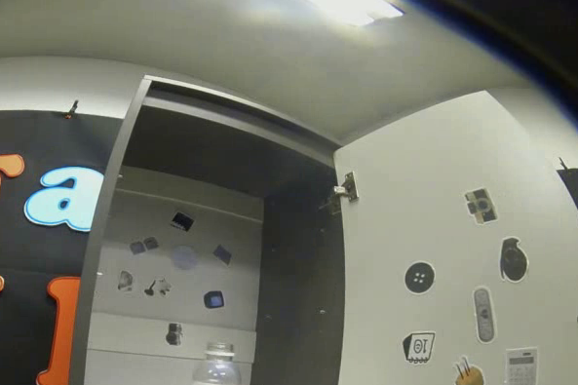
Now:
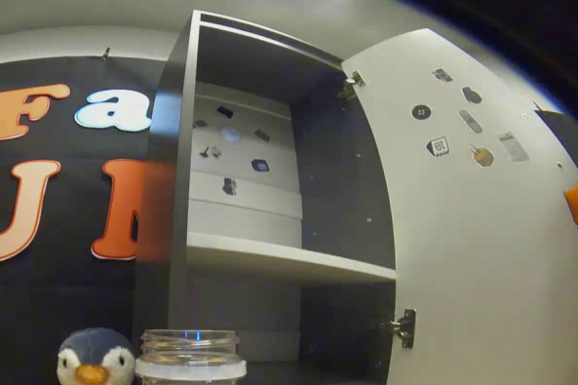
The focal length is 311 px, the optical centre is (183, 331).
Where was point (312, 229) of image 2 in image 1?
[260, 381]
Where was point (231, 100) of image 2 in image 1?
[192, 201]
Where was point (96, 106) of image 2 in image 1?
[48, 192]
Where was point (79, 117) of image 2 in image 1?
[29, 208]
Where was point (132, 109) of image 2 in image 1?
[87, 199]
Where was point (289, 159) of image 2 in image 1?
[251, 285]
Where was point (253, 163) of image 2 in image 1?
[207, 297]
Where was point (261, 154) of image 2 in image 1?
[218, 282]
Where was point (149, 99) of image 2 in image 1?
[109, 187]
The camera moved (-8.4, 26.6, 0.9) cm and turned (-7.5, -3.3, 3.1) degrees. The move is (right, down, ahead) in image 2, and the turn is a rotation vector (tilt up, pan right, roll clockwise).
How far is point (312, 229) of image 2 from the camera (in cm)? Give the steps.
In image 1: (260, 381)
Lens distortion: too large to triangulate
Depth ≈ 59.1 cm
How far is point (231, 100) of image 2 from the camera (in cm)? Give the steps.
In image 1: (192, 201)
Lens distortion: too large to triangulate
Depth ≈ 57.8 cm
